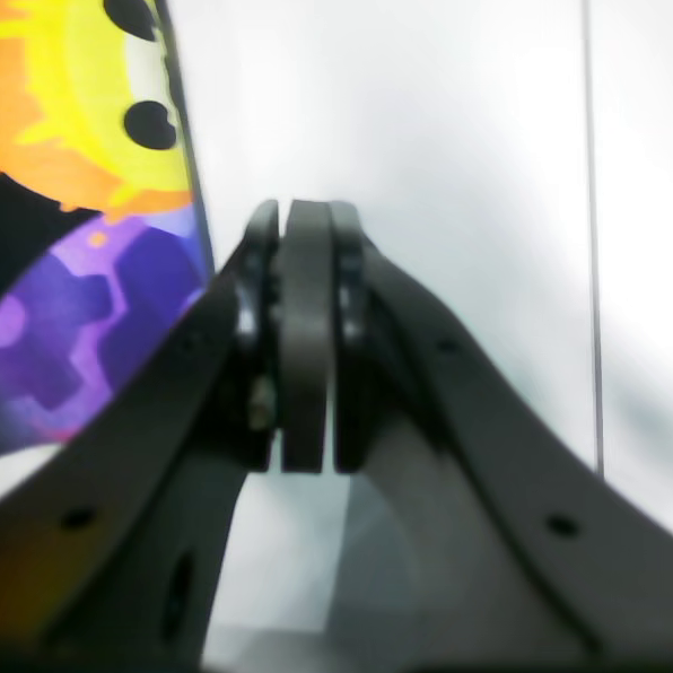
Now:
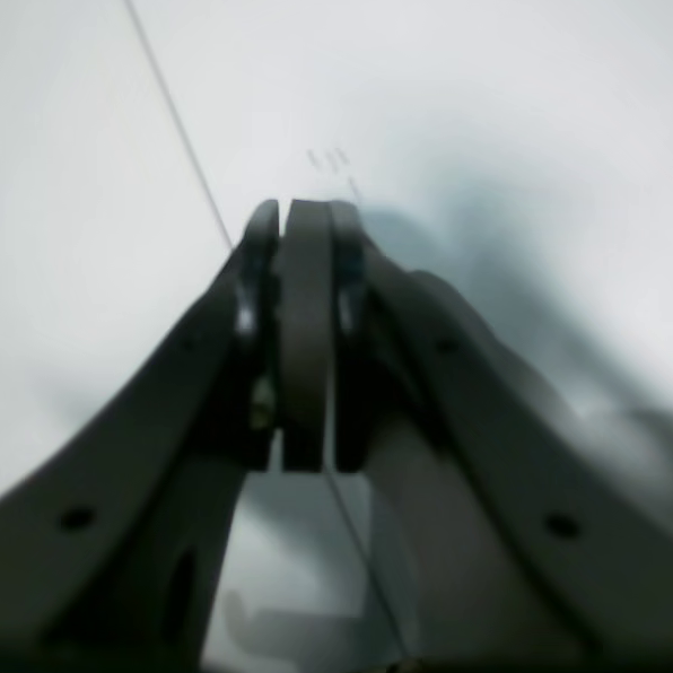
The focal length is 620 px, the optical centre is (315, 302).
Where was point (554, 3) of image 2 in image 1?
out of view
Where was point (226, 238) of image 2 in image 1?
[589, 401]
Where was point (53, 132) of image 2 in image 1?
[431, 201]
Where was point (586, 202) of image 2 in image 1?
out of view
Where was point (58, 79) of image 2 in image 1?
[461, 150]
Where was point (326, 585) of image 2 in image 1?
out of view
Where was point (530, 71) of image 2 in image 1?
out of view
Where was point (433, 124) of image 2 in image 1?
out of view
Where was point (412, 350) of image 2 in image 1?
on the gripper
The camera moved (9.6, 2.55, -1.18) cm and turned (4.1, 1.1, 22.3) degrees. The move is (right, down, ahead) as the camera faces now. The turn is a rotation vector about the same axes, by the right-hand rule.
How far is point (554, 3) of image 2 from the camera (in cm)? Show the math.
In image 1: out of view, so can't triangulate
Depth ≈ 14.0 cm
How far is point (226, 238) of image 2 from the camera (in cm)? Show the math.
In image 1: (589, 401)
Lens distortion: small
With the camera's turn undone = (589, 401) rotated by (-4.1, -1.1, -22.3) degrees = (603, 335)
Disparity in x = 603 − 226 = 377 px
Pixels from centre = 603 − 315 = 288 px
Depth = (focal length × move right − pixels from centre × move ahead) ÷ disparity = (620 × 9.6 − 288 × (-1.18)) ÷ 377 = (5952 − (-339.84)) ÷ 377 = 6291.84 ÷ 377 = 16.7 cm
